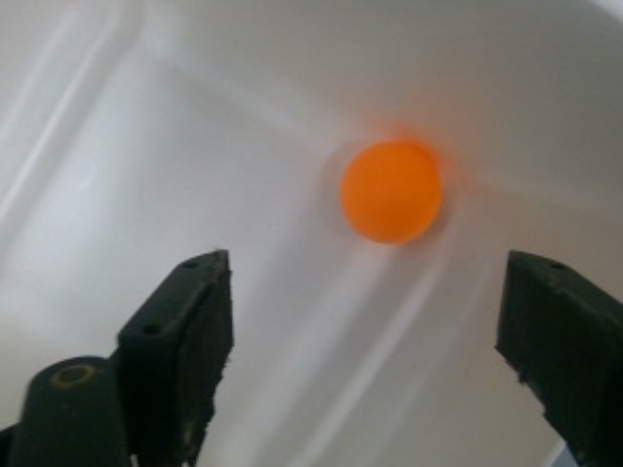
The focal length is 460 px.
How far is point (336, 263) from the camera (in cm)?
21.0
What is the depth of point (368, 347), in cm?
21.2
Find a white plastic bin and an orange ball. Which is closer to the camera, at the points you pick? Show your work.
White plastic bin: at (121, 136), depth ≈ 21.3 cm
Orange ball: at (391, 187), depth ≈ 17.8 cm
Compare the depths: 17.8 < 21.3
Closer to the camera: orange ball
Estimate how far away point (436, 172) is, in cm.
17.6
